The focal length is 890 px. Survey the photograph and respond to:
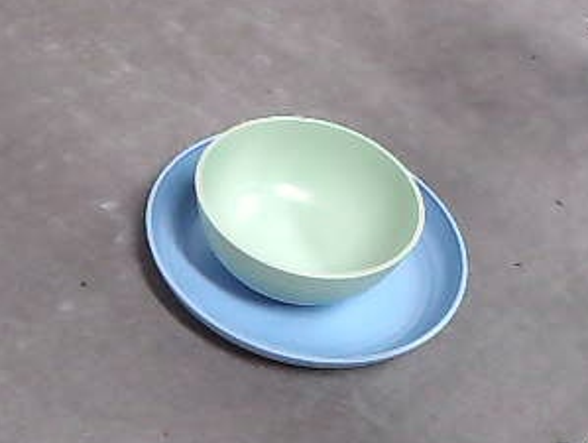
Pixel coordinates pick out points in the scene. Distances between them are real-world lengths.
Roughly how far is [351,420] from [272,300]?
3.38 inches

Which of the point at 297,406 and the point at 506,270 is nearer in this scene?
the point at 297,406

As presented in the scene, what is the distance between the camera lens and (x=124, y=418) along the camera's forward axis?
0.456 m

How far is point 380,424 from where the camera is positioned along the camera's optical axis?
488 mm

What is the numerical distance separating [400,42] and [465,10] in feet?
0.301

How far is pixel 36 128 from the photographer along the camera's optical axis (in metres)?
0.600

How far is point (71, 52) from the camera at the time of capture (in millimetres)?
669

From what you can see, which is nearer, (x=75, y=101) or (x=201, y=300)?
(x=201, y=300)

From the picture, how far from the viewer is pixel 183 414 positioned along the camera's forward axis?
0.465 meters

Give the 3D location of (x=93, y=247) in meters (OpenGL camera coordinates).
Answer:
(-0.122, -0.015, -0.536)

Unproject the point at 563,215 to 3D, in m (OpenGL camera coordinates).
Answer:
(0.188, 0.004, -0.646)

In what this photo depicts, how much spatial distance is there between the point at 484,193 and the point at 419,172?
0.048 m

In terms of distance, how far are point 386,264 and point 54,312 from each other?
0.189m

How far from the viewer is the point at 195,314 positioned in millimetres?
491

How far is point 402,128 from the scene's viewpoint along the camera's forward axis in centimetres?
68.2

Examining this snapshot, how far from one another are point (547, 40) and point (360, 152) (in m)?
0.321

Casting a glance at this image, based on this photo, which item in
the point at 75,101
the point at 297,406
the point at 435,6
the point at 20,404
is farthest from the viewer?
the point at 435,6

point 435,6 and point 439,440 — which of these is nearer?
point 439,440

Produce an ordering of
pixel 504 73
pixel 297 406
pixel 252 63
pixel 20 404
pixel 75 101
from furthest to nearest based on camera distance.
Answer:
pixel 504 73 > pixel 252 63 > pixel 75 101 > pixel 297 406 > pixel 20 404

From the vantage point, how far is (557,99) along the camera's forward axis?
2.462 feet

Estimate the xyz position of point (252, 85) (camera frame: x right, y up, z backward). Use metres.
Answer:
(-0.032, 0.103, -0.684)

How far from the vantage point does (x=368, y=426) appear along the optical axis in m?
0.485

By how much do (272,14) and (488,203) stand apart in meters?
0.253
